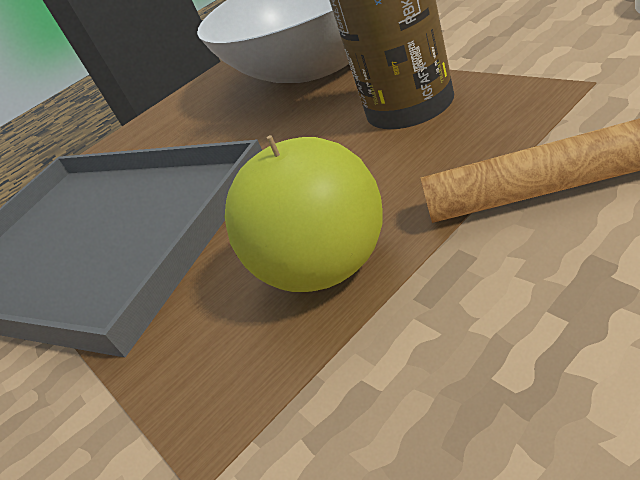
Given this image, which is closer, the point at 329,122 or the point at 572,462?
the point at 572,462

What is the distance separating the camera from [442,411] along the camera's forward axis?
217 millimetres

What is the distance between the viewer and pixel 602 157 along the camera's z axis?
0.266 m

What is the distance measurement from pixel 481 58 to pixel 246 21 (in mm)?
254

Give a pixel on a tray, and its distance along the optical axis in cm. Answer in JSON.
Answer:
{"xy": [109, 241], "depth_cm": 39.8}

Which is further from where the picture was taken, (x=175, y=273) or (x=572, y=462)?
(x=175, y=273)

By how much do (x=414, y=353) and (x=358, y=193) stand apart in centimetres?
7.6

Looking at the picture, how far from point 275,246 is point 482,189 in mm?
110

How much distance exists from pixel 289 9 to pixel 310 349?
429 millimetres

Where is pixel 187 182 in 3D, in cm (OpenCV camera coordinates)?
(-10.2, -4.4, 42.6)

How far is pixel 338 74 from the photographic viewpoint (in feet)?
1.618

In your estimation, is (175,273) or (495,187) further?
(175,273)

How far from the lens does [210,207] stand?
1.182 feet

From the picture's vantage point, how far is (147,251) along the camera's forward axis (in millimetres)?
370

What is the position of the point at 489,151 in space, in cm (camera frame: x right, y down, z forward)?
(10.2, -5.3, 33.3)

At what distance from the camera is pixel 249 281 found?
316mm

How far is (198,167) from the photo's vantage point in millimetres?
440

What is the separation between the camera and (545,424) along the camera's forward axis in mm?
200
